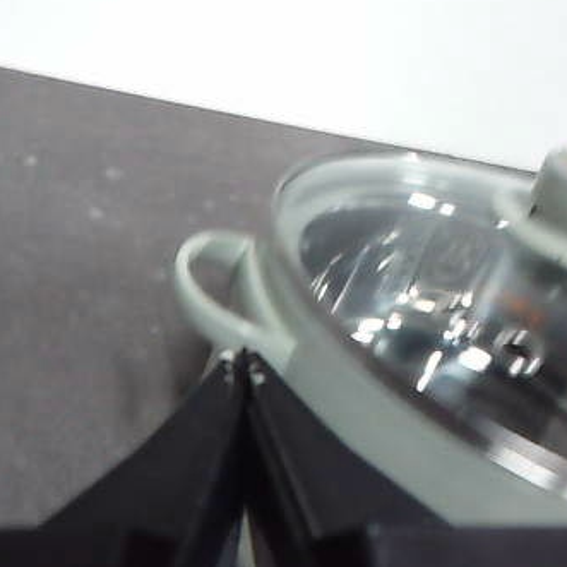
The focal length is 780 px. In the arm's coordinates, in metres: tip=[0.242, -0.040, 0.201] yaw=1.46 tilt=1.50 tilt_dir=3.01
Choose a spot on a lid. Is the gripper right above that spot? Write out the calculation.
Lid: at (550, 384)
Going straight down, the gripper lands: below the image
Offset right in the image ~ 0.188 m
Offset up in the image ~ 0.209 m
Image right, in the arm's axes = (cos(yaw), sin(yaw)) = (cos(1.46), sin(1.46)) = (0.111, 0.994)
Image up, in the arm's axes = (-sin(yaw), cos(yaw)) = (-0.994, 0.111)
Move = offset right * image right + offset up * image up = 0.188 * (0.111, 0.994) + 0.209 * (-0.994, 0.111) = (-0.187, 0.210) m
Goal = tip + move = (0.242, -0.040) + (-0.187, 0.210) = (0.055, 0.170) m
Length of the move = sqrt((-0.187)**2 + 0.210**2) = 0.281 m
Lined up (within 0.02 m)? 0.281 >= 0.02, so no
